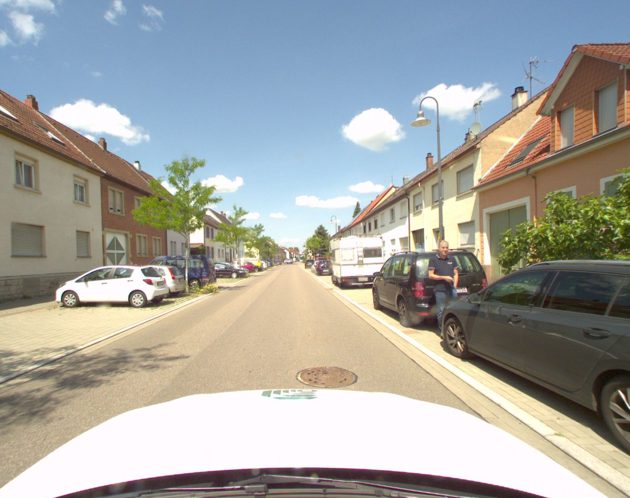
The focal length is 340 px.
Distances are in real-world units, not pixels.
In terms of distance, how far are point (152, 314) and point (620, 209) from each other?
11.8m

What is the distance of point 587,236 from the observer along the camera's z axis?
7.42 metres

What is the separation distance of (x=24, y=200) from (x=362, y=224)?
3972 cm

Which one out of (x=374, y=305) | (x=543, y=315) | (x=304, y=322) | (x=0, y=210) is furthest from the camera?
(x=0, y=210)

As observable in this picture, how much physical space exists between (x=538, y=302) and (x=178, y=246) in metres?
35.6

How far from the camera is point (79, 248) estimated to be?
18.3m

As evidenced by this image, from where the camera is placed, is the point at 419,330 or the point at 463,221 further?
the point at 463,221

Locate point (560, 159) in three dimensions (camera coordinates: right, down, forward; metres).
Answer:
(8.03, -2.89, 12.18)

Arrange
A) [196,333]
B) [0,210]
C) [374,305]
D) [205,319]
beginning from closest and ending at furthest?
[196,333] → [205,319] → [374,305] → [0,210]

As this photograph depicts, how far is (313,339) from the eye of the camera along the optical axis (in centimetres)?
660

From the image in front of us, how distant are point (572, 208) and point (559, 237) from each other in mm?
766

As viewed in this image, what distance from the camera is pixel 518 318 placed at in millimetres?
3911

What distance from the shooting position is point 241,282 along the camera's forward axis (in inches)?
1007

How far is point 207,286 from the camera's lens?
671 inches

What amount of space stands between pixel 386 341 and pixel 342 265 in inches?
422

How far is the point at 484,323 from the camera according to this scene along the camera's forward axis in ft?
14.9

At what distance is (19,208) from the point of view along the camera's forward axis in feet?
46.0

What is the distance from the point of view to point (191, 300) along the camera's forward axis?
14.0 meters

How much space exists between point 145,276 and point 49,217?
8.62 m

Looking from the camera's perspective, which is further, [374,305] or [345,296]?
[345,296]

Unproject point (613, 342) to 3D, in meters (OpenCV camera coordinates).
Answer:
(2.33, 0.73, 2.89)

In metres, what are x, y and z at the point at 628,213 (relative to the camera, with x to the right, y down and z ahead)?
(5.95, -0.66, 7.14)

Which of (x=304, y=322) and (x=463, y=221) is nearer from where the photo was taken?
(x=304, y=322)
